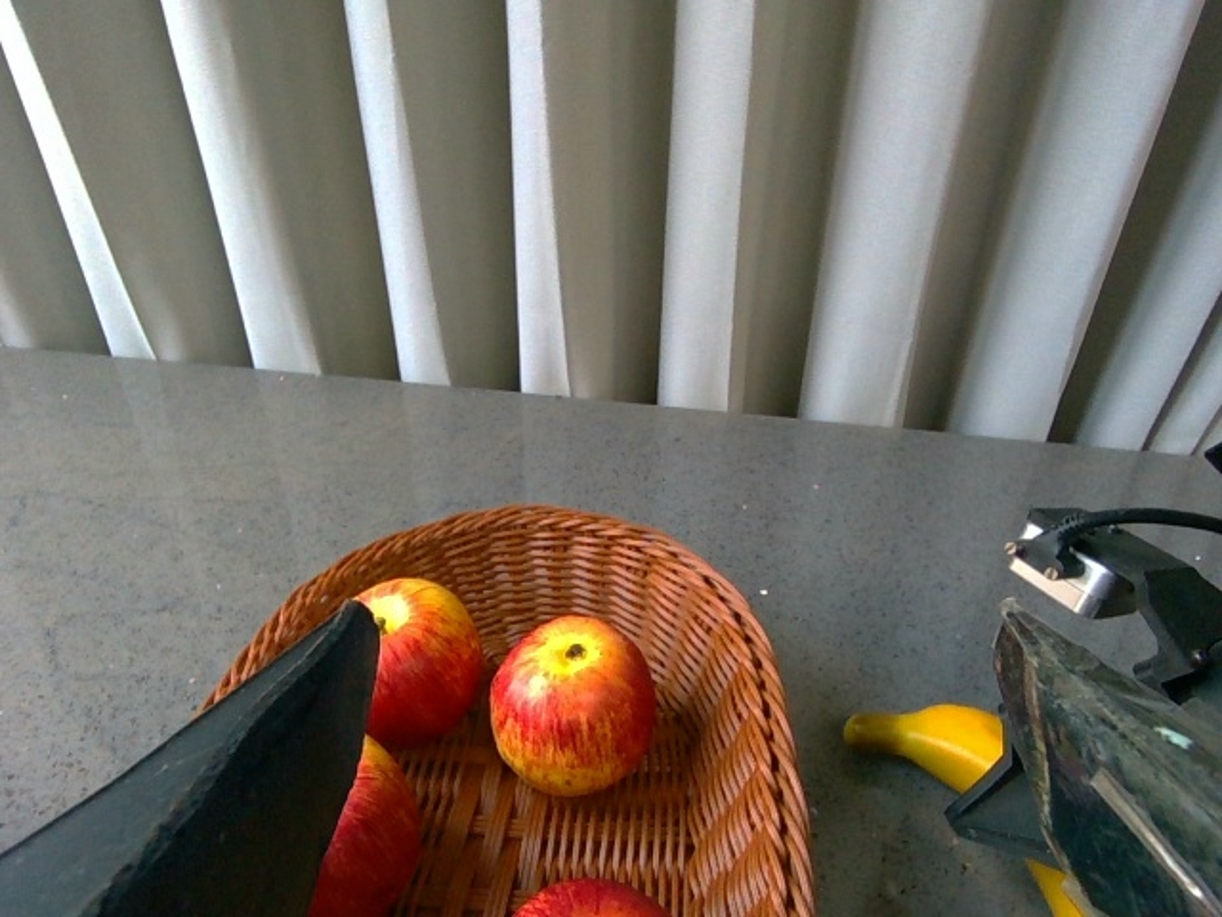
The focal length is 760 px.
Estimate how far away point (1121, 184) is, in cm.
52.1
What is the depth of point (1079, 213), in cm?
53.9
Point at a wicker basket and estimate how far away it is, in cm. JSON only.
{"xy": [707, 830], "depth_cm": 29.9}
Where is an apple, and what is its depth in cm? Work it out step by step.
Position in the image: (575, 702)
Edges: (573, 616), (573, 795)
Span in pixels = 795 - 616 = 179 px
Actual span ~ 7.0 cm
Distance from the camera = focal length * actual span / span in pixels = 760 * 7.0 / 179 = 29.7 cm
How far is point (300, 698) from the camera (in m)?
0.08
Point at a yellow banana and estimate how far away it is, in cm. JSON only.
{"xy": [951, 740], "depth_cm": 34.6}
